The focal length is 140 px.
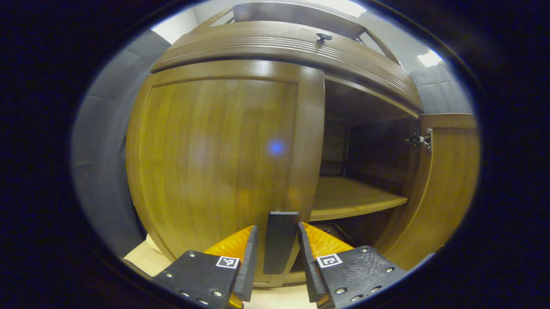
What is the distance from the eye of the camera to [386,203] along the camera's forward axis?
0.191m

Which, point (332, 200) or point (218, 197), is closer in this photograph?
point (218, 197)

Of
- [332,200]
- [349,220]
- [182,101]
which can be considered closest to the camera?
[182,101]

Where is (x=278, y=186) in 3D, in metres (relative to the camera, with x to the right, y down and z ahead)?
(0.004, 0.034, 0.138)

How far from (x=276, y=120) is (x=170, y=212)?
0.614 ft

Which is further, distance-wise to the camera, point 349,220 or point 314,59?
point 349,220

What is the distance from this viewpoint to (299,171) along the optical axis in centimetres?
13.8

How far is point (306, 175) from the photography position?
5.49 inches

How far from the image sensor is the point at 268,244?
0.374 feet

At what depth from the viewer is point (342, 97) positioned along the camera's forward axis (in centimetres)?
20.7

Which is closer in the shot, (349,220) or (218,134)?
(218,134)

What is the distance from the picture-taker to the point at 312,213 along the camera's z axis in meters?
0.174

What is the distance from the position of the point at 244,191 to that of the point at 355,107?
0.943 ft

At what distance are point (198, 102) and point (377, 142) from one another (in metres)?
0.443

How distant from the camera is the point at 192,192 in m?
0.130

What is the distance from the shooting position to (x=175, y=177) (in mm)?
127

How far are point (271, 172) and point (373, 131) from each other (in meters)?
0.392

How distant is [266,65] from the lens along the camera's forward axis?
12.6 centimetres

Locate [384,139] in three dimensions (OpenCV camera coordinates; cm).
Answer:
(31.2, -5.6, 29.3)

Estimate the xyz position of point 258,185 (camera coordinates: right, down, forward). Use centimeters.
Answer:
(-1.6, 3.3, 13.6)

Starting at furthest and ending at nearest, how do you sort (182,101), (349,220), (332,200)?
(349,220), (332,200), (182,101)

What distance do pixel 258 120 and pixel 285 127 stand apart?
28 millimetres

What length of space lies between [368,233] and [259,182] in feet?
1.402
